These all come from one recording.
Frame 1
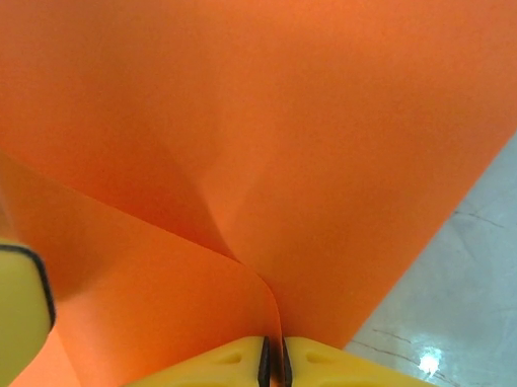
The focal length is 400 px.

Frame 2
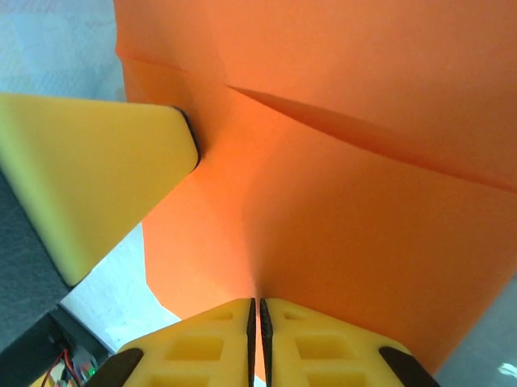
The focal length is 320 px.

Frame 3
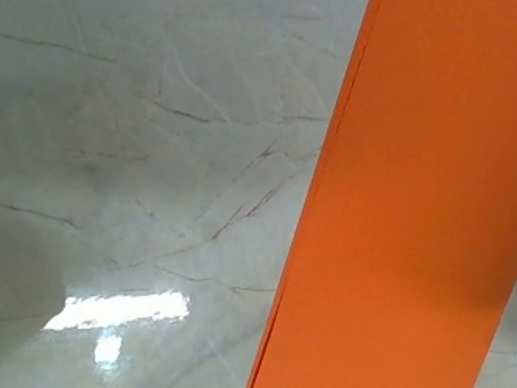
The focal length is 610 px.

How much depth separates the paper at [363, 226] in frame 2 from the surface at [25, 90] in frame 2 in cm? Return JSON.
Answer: {"answer_cm": 7.7}
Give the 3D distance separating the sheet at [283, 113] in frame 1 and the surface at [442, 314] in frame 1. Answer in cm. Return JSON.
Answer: {"answer_cm": 5.3}
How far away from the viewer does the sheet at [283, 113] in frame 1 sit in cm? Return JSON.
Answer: {"answer_cm": 7.7}
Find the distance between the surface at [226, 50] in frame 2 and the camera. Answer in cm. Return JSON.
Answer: {"answer_cm": 6.5}
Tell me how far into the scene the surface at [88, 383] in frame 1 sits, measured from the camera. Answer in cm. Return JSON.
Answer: {"answer_cm": 10.5}
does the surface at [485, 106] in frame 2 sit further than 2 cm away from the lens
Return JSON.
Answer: {"answer": true}
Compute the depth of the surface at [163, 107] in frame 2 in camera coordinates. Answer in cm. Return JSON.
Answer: {"answer_cm": 7.1}
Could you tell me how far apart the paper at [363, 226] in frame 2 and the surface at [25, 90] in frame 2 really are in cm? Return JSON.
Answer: {"answer_cm": 15.4}
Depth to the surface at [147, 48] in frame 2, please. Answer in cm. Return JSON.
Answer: {"answer_cm": 7.9}
